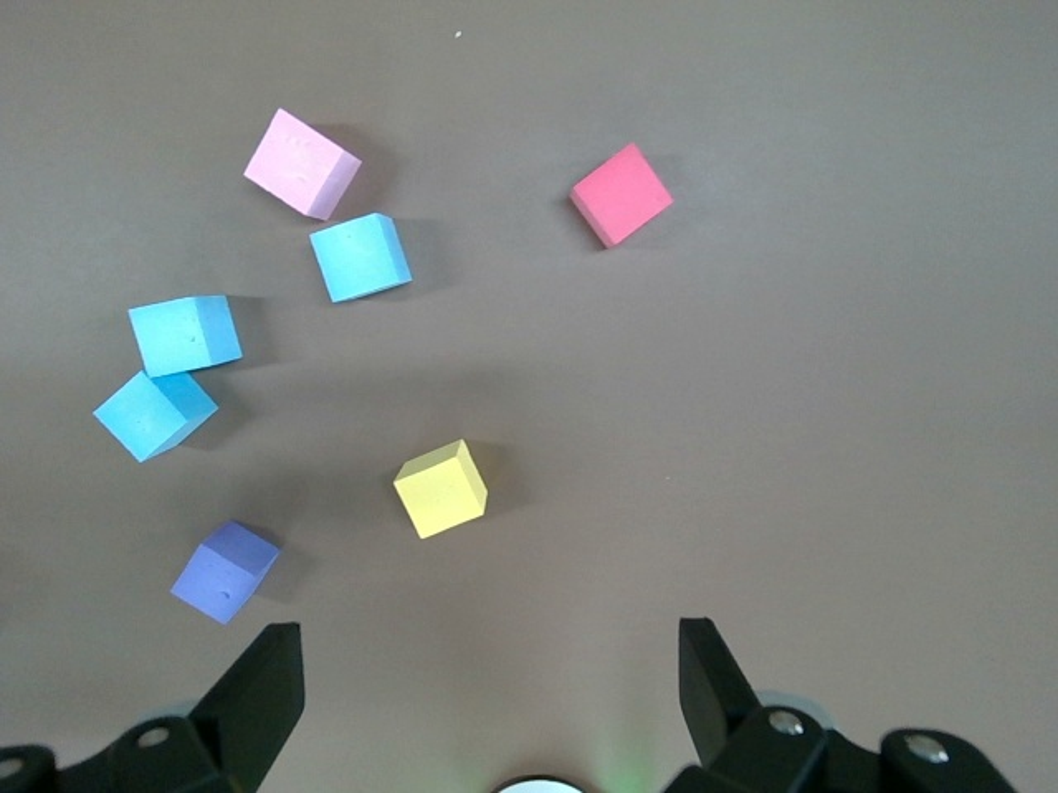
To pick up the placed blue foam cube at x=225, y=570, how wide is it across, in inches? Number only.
2.5
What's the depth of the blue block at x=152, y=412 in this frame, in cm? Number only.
55.8
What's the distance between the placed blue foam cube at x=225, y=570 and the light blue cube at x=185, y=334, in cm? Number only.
21.8
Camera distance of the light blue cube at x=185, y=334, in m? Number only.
0.546
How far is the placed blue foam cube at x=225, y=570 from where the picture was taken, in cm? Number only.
58.5
